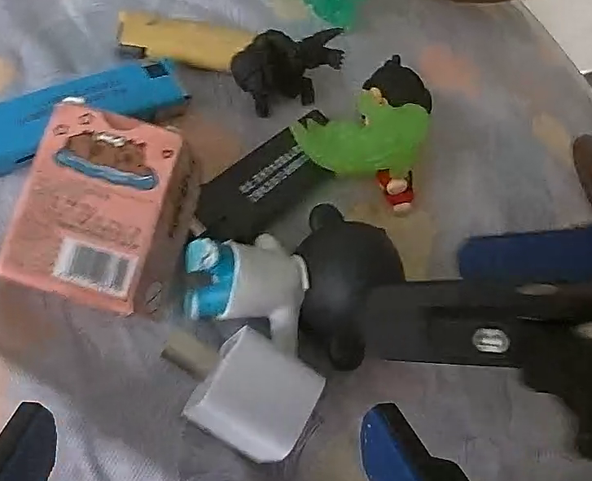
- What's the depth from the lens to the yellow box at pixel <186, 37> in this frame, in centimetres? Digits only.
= 19.1
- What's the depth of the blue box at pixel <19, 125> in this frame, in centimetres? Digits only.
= 14.3
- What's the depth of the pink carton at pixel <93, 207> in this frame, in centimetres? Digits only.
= 12.9
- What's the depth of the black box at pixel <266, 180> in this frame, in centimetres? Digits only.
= 17.3
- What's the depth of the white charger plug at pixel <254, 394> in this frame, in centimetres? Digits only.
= 12.5
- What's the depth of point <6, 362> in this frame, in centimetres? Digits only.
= 12.1
